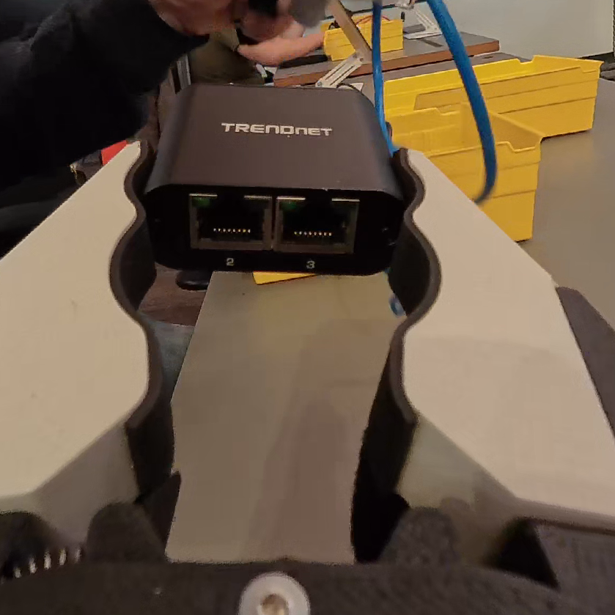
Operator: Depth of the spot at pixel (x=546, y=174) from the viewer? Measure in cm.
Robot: That's 73.8 centimeters.
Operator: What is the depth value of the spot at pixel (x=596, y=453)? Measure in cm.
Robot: Approximately 7.3 centimeters.
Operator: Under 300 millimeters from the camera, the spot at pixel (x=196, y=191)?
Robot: Yep.
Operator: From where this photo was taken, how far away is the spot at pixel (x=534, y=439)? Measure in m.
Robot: The camera is 0.074 meters from the spot at pixel (x=534, y=439).
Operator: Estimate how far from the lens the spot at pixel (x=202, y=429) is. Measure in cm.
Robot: I'd estimate 39.8 centimeters.
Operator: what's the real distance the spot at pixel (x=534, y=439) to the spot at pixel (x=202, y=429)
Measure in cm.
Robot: Somewhere around 34.3 centimeters.
